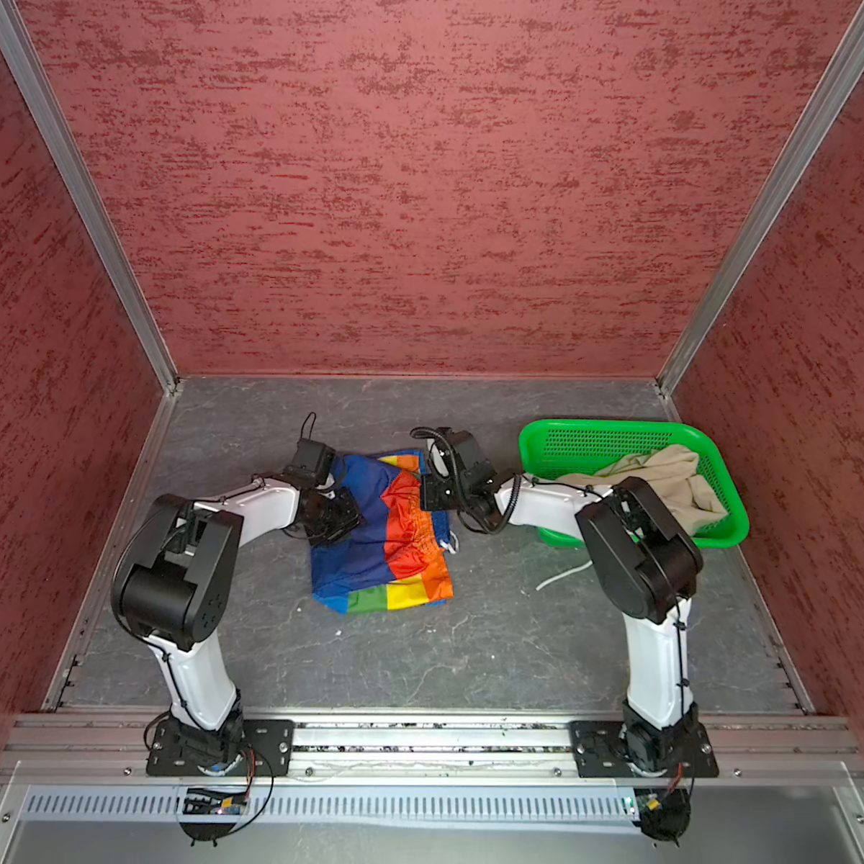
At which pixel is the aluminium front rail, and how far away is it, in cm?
(36, 746), 77.2 cm
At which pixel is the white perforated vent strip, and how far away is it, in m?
(328, 806), 0.713 m
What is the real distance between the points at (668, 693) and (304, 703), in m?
0.507
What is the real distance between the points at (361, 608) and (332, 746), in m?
0.198
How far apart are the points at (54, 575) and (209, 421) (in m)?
0.422
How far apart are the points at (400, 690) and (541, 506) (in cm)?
38.1
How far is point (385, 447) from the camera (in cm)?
111.1
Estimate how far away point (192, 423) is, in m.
1.160
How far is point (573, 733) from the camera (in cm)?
76.6
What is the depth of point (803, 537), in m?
0.865
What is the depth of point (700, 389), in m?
1.162
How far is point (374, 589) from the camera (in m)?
0.871
